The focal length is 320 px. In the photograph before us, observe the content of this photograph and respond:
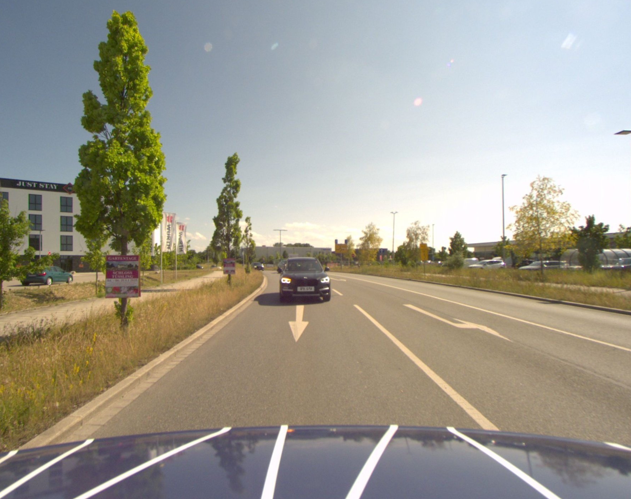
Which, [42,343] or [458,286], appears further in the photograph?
[458,286]

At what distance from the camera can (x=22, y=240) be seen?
42.1 feet

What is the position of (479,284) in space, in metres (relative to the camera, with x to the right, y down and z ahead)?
(8.53, 1.86, 18.03)

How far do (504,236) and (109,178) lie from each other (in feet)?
207

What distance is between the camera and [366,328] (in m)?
7.73

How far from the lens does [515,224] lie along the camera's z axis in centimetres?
2512

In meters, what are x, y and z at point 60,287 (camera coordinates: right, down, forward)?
(-17.78, 2.64, 20.70)

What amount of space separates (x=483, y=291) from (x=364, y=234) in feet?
129

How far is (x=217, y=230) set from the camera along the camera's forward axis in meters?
17.1

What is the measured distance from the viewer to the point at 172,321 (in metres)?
7.25

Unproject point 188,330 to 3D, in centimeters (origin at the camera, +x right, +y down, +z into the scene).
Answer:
(-266, 167, 640)

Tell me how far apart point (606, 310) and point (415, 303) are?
5425 mm

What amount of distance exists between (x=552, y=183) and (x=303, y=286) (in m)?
21.1

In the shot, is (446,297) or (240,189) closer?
(446,297)

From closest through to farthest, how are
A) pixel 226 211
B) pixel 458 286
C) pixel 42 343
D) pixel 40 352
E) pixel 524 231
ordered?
pixel 40 352
pixel 42 343
pixel 226 211
pixel 458 286
pixel 524 231

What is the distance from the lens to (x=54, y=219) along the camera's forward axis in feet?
159

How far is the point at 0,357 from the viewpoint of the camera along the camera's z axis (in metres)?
4.56

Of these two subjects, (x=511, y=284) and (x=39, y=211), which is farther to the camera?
(x=39, y=211)

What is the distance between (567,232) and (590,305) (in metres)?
14.2

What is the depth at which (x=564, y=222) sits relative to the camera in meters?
23.4

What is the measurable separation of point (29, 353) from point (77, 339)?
2.66 ft

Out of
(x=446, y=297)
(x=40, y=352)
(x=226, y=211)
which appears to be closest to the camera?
(x=40, y=352)

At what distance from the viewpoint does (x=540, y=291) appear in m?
14.6
